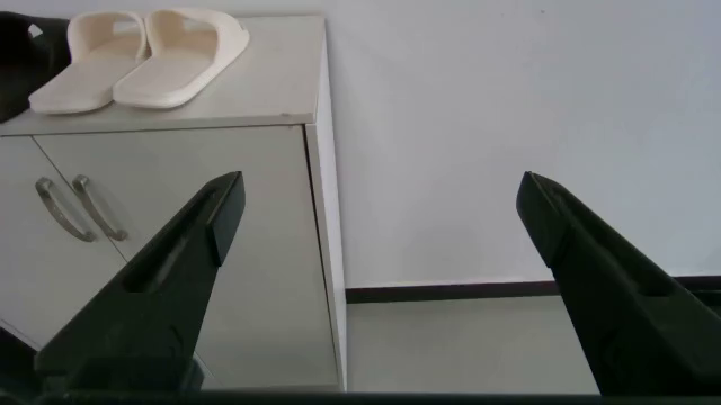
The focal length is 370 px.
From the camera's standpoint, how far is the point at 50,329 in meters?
0.674

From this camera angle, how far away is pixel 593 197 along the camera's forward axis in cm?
83.6

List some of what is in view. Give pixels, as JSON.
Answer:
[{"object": "handles", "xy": [61, 214]}]
